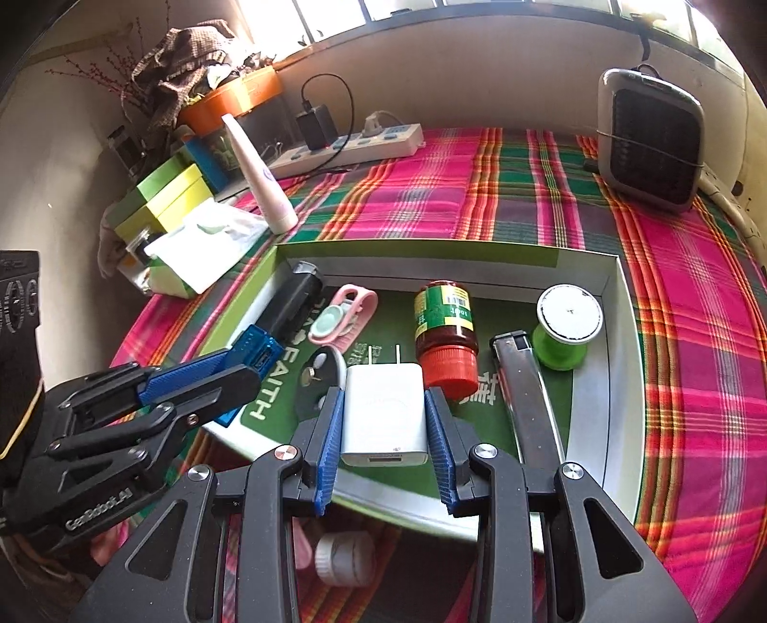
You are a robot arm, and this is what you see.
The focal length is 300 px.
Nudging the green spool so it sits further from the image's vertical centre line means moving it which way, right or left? right
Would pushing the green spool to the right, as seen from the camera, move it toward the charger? no
